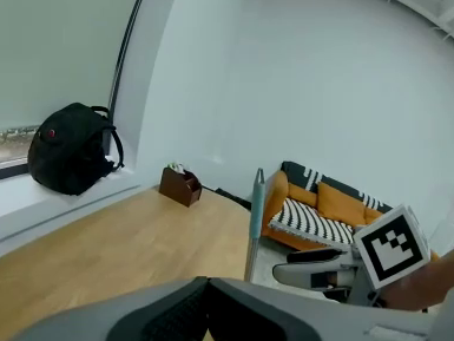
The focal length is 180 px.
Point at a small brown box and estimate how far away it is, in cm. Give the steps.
Pixel: (182, 188)
Edges: (160, 182), (200, 191)
Size in the image = sqrt((200 - 160)**2 + (191 - 182)**2) = 41 px
Actual size ~ 17.4 cm
Distance = focal length * actual size / size in the image = 180 * 17.4 / 41 = 76.4 cm
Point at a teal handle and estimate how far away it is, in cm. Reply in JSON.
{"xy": [257, 198], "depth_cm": 29.5}
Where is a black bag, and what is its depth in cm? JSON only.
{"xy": [66, 150], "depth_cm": 54.3}
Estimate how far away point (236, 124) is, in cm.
171.9
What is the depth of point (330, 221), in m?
1.199
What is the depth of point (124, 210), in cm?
57.5
